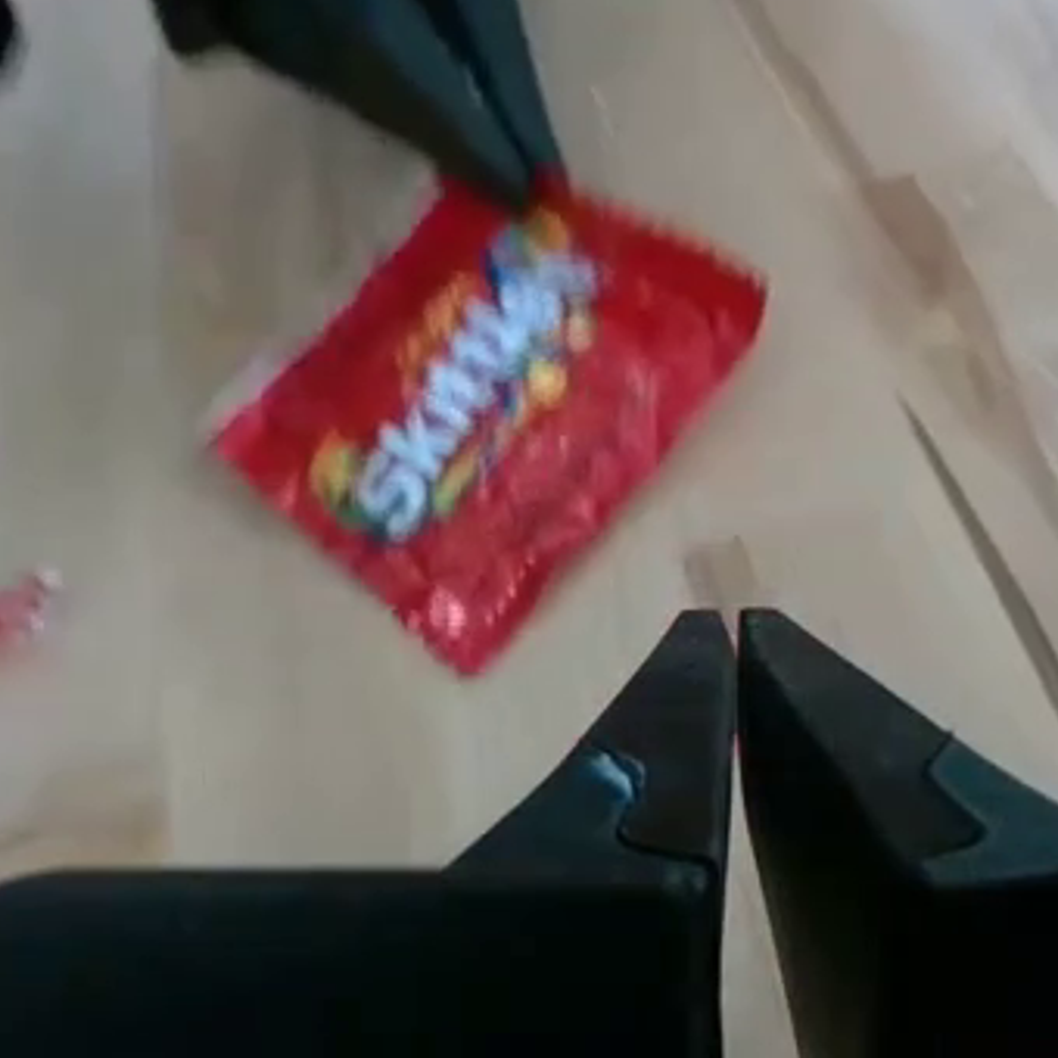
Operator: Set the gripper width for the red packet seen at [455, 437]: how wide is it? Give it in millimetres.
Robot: 77 mm
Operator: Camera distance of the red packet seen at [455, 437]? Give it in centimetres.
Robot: 17 cm
